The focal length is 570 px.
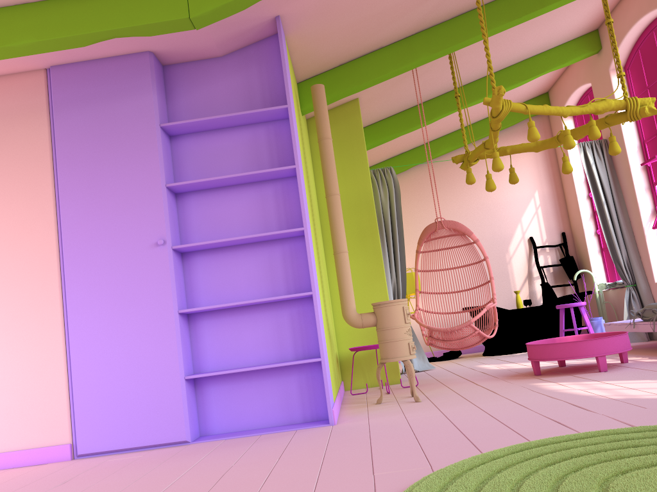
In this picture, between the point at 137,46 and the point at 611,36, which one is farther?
the point at 611,36

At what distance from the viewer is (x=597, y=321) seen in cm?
747

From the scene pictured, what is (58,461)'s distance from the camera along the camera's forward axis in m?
3.96

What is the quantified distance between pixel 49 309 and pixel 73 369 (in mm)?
482

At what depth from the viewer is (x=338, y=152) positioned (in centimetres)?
644

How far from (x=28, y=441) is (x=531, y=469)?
3.51 m

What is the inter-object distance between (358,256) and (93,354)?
3069 millimetres

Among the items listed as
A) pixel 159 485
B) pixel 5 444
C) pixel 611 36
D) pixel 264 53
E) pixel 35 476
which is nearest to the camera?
pixel 159 485

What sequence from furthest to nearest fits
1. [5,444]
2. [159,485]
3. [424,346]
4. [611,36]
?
1. [424,346]
2. [611,36]
3. [5,444]
4. [159,485]

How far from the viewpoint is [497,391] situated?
4454 millimetres

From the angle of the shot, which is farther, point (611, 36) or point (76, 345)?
point (611, 36)

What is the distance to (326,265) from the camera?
20.6 feet

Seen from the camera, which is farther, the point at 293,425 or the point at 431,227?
the point at 431,227

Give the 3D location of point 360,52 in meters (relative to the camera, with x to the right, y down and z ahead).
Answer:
(0.31, -1.93, 5.47)

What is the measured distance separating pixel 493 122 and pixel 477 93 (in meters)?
3.02

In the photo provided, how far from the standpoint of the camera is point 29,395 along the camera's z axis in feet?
13.3

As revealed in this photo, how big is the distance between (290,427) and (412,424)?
931 millimetres

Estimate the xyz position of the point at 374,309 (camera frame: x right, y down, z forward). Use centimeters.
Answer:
(38, 47, 476)

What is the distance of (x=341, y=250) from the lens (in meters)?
4.83

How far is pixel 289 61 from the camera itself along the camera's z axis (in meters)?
4.83

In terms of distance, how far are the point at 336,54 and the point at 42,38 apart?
262 cm

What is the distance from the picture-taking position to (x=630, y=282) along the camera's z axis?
290 inches

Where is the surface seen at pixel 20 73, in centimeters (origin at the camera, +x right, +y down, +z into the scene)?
(-238, -139, 440)
